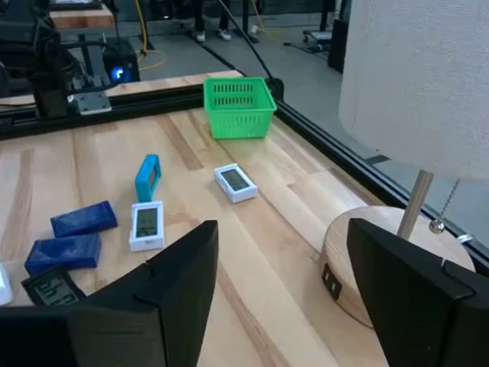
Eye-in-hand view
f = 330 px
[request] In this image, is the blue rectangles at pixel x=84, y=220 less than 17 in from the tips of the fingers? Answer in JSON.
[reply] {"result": true}
